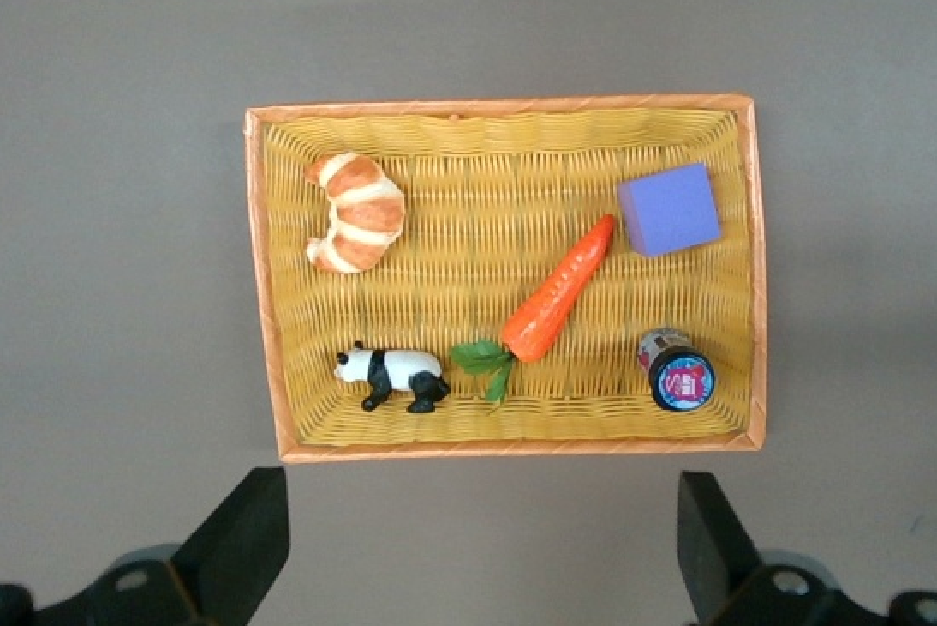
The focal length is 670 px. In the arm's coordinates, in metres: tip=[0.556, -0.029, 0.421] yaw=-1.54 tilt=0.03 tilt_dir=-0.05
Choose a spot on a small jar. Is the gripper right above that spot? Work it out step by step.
Small jar: at (680, 373)
Spot straight below the gripper: (512, 302)
Offset right in the image ~ 0.128 m
Offset up in the image ~ -0.045 m
Image right, in the arm's axes = (cos(yaw), sin(yaw)) = (cos(-1.54), sin(-1.54)) = (0.031, -1.000)
Image up, in the arm's axes = (-sin(yaw), cos(yaw)) = (1.000, 0.031)
Move = offset right * image right + offset up * image up = 0.128 * (0.031, -1.000) + (-0.045) * (1.000, 0.031) = (-0.041, -0.129) m
New position = tip + move = (0.556, -0.029) + (-0.041, -0.129) = (0.515, -0.158) m
Distance to move = sqrt((-0.041)**2 + (-0.129)**2) = 0.135 m
Lined up (within 0.02 m)? 0.135 >= 0.02, so no
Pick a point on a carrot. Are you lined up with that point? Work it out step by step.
Carrot: at (537, 325)
Spot straight below the gripper: (512, 302)
Offset right in the image ~ 0.021 m
Offset up in the image ~ -0.014 m
Image right, in the arm's axes = (cos(yaw), sin(yaw)) = (cos(-1.54), sin(-1.54)) = (0.031, -1.000)
Image up, in the arm's axes = (-sin(yaw), cos(yaw)) = (1.000, 0.031)
Move = offset right * image right + offset up * image up = 0.021 * (0.031, -1.000) + (-0.014) * (1.000, 0.031) = (-0.013, -0.021) m
New position = tip + move = (0.556, -0.029) + (-0.013, -0.021) = (0.543, -0.050) m
Distance to move = sqrt((-0.013)**2 + (-0.021)**2) = 0.025 m
Lined up (within 0.02 m)? 0.025 >= 0.02, so no
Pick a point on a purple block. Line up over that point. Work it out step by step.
Purple block: at (668, 208)
Spot straight below the gripper: (512, 302)
Offset right in the image ~ 0.123 m
Offset up in the image ~ 0.079 m
Image right, in the arm's axes = (cos(yaw), sin(yaw)) = (cos(-1.54), sin(-1.54)) = (0.031, -1.000)
Image up, in the arm's axes = (-sin(yaw), cos(yaw)) = (1.000, 0.031)
Move = offset right * image right + offset up * image up = 0.123 * (0.031, -1.000) + 0.079 * (1.000, 0.031) = (0.083, -0.121) m
New position = tip + move = (0.556, -0.029) + (0.083, -0.121) = (0.639, -0.150) m
Distance to move = sqrt(0.083**2 + (-0.121)**2) = 0.147 m
Already lined up (within 0.02 m)? 0.147 >= 0.02, so no
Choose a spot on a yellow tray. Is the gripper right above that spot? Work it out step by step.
Yellow tray: at (506, 182)
Spot straight below the gripper: (512, 302)
Offset right in the image ~ -0.003 m
Offset up in the image ~ 0.105 m
Image right, in the arm's axes = (cos(yaw), sin(yaw)) = (cos(-1.54), sin(-1.54)) = (0.031, -1.000)
Image up, in the arm's axes = (-sin(yaw), cos(yaw)) = (1.000, 0.031)
Move = offset right * image right + offset up * image up = -0.003 * (0.031, -1.000) + 0.105 * (1.000, 0.031) = (0.105, 0.006) m
New position = tip + move = (0.556, -0.029) + (0.105, 0.006) = (0.661, -0.023) m
Distance to move = sqrt(0.105**2 + 0.006**2) = 0.105 m
Lined up (within 0.02 m)? 0.105 >= 0.02, so no
